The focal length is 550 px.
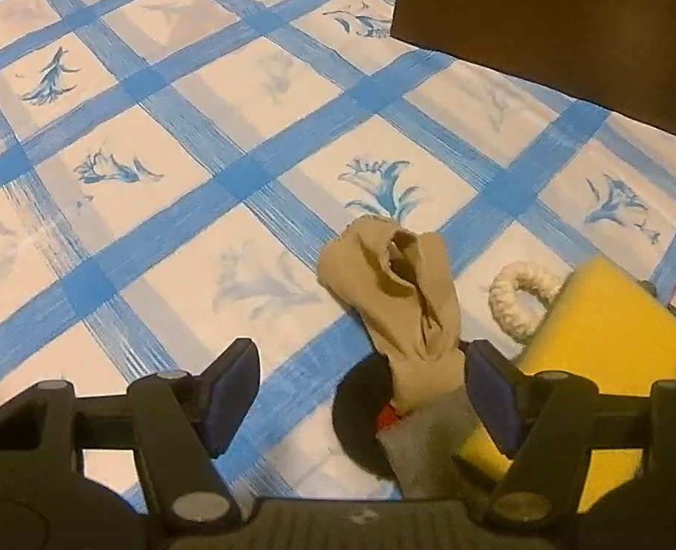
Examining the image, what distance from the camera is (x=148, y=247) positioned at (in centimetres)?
29.0

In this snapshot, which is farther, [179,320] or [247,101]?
[247,101]

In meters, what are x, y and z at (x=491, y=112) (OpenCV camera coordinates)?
(0.108, -0.113, 0.363)

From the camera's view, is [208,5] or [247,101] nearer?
[247,101]

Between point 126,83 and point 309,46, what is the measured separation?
0.455 feet

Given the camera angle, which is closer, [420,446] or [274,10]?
[420,446]

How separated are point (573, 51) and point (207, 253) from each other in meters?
0.289

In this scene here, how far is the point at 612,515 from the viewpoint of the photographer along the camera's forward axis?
0.185 feet

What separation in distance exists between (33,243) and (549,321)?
0.910 ft

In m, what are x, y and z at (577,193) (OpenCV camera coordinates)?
(0.157, -0.051, 0.333)

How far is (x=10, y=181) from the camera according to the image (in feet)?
0.996

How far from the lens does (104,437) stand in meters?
0.092

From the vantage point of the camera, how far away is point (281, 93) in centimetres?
35.6

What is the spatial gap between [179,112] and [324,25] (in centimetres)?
14.1

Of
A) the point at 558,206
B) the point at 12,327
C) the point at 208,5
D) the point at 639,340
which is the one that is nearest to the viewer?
the point at 639,340

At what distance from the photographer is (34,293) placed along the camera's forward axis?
0.270m

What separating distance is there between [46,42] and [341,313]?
1.072 ft

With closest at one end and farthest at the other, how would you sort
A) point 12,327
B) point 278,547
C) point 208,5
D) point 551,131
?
point 278,547, point 12,327, point 551,131, point 208,5

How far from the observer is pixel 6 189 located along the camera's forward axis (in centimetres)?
30.0

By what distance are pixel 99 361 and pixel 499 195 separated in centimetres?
24.8

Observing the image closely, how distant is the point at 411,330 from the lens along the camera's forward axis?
250mm

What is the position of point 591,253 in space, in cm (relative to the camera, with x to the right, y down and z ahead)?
(15.5, -1.1, 31.1)

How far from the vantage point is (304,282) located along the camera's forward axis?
0.947 ft
